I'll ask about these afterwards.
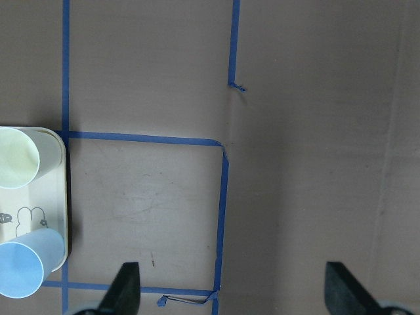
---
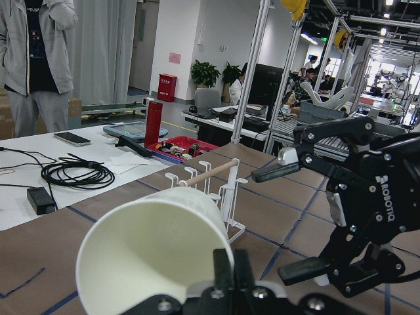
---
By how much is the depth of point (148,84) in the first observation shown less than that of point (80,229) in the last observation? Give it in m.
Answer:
0.221 m.
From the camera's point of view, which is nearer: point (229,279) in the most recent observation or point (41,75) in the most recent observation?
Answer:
Point (229,279) in the most recent observation.
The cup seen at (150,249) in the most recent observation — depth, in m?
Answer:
0.215 m.
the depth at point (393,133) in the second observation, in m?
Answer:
0.244 m.
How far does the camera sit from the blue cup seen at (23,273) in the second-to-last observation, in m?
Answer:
0.430 m.
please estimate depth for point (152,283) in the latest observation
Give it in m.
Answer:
0.205 m.
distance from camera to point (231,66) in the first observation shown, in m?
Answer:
0.437 m.
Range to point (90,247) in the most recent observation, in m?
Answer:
0.175 m.
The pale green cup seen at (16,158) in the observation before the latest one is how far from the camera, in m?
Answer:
0.454 m.
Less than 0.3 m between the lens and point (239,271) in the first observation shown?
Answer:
No.
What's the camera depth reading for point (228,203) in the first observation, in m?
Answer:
0.463 m.
